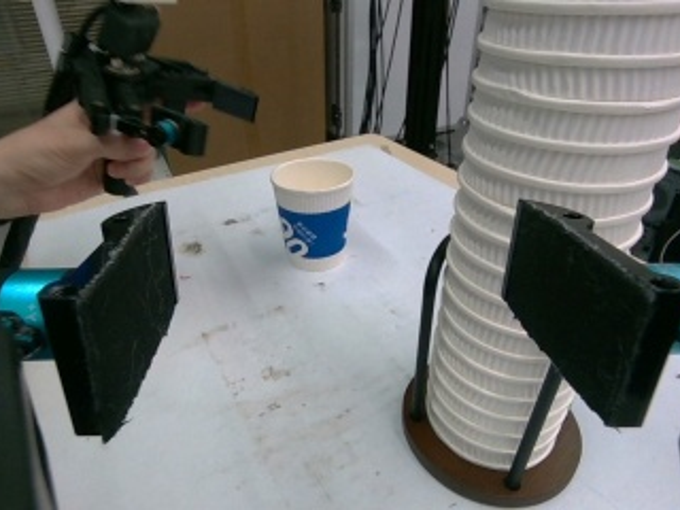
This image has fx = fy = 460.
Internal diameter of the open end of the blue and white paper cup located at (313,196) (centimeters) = 7
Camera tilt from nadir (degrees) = 57
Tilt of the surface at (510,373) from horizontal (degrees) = 88
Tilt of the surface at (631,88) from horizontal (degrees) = 90
